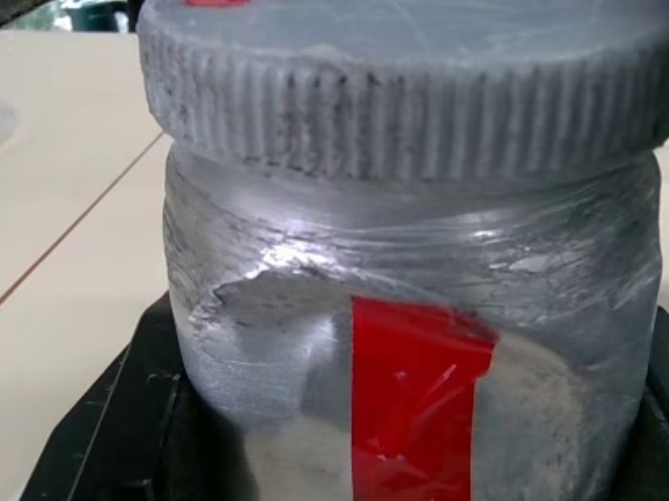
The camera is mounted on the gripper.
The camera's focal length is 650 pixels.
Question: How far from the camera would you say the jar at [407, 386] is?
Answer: Approximately 0.057 meters.

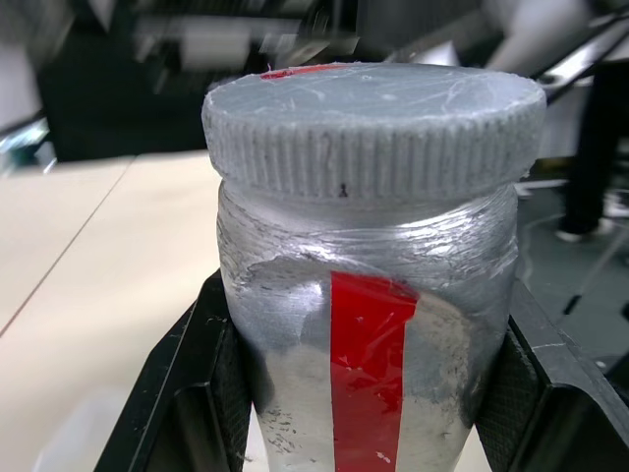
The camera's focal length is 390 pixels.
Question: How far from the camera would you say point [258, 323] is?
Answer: Approximately 0.063 meters.

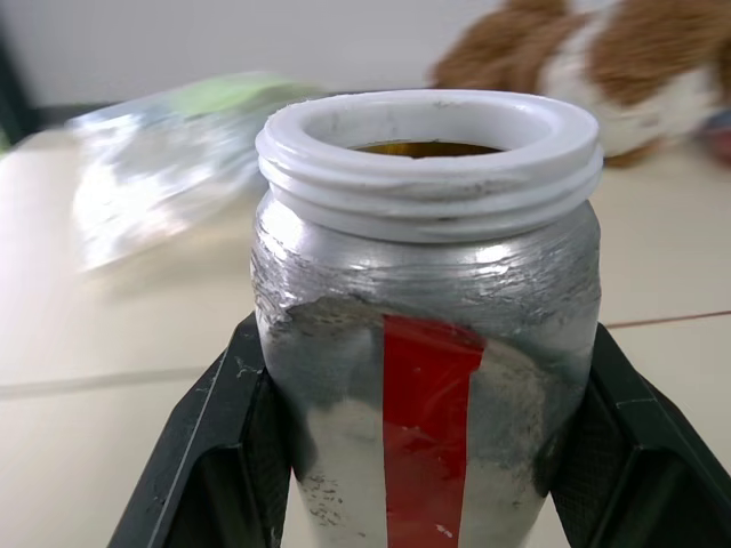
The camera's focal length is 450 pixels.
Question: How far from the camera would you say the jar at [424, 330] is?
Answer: Approximately 0.054 meters.

